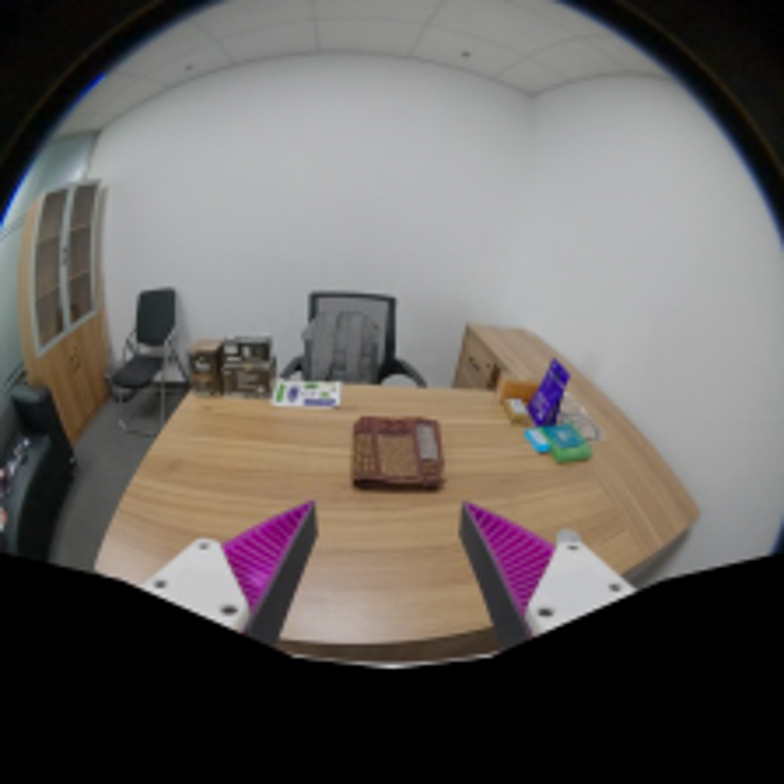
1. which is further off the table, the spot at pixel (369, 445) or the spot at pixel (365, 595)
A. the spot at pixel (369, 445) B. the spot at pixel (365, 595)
A
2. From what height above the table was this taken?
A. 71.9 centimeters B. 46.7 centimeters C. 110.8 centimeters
B
